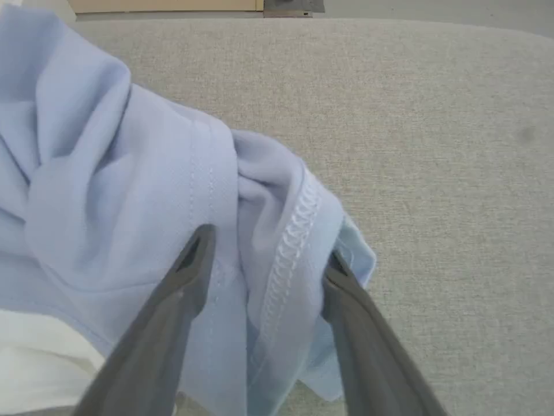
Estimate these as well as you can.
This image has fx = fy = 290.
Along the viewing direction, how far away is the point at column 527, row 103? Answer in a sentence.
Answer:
It's 0.250 m away.
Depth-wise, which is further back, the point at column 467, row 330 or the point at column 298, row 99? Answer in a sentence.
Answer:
The point at column 298, row 99 is further away.
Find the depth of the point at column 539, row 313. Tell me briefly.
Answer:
0.184 m, roughly.
